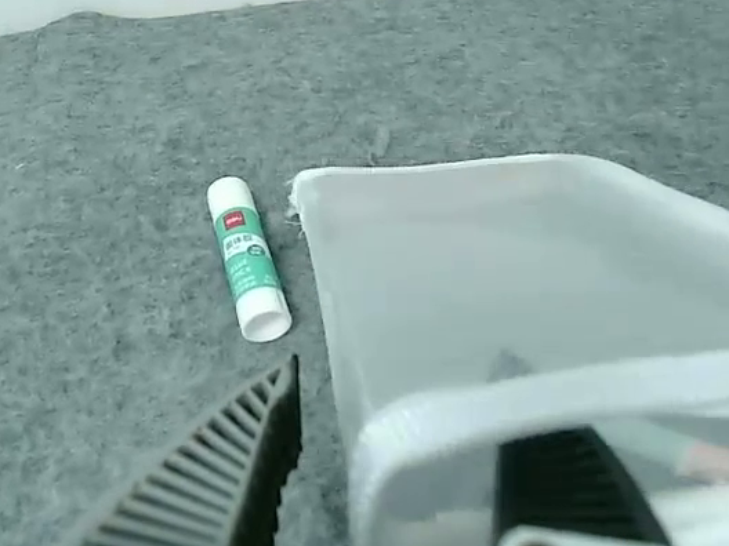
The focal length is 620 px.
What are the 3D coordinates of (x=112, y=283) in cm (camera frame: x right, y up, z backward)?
(-12.0, -0.5, -29.5)

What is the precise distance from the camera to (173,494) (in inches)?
3.51

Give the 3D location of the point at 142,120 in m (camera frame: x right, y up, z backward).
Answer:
(-0.133, 0.091, -0.374)

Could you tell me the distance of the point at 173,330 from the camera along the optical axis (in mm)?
277

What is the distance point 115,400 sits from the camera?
10.07 inches

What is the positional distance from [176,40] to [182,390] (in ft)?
0.89

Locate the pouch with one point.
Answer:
[541,270]

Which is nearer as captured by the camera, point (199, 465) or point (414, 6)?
point (199, 465)

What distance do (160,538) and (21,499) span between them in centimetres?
18.8

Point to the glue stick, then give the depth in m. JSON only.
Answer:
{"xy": [249, 276], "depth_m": 0.281}

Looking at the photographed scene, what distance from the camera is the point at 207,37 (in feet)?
1.39

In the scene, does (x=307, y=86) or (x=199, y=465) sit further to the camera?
(x=307, y=86)

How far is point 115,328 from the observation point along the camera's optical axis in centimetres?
27.9

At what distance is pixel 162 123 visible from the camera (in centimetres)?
37.1

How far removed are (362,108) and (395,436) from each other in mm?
304

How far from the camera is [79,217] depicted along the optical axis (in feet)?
1.07

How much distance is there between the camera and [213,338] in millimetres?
272

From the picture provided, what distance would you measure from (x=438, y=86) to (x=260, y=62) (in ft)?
0.38

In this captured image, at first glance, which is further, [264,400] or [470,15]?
[470,15]
